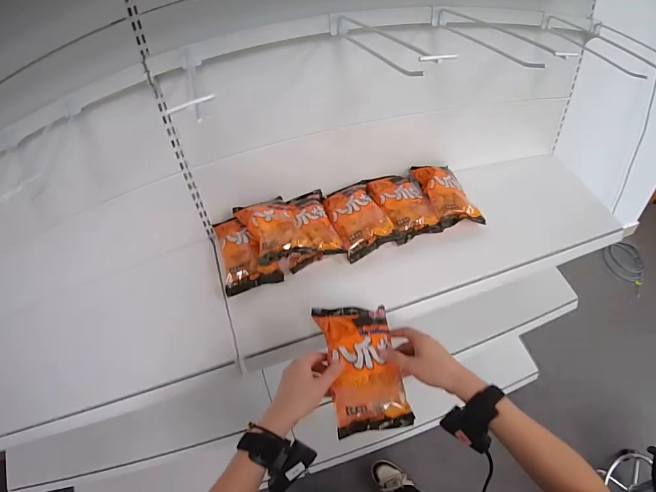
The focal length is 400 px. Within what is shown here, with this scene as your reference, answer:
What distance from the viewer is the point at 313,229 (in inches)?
28.65

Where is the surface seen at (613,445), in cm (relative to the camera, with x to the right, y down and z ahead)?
(103.8, 68.4, 104.8)

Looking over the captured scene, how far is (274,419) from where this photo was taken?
0.419 meters

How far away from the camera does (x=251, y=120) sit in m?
0.661

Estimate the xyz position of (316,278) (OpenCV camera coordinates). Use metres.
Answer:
(-0.021, 0.057, 0.707)

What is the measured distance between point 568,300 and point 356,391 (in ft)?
2.472

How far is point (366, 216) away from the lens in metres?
0.727

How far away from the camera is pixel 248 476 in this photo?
0.363 meters

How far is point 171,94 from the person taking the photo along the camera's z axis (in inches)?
21.88

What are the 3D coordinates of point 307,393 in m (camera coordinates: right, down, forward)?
(-0.025, 0.170, 0.444)

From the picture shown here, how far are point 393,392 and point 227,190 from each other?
1.537ft

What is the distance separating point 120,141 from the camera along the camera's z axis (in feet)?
1.863

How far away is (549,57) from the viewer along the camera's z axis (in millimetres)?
688

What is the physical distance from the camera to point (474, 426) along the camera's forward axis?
0.417m
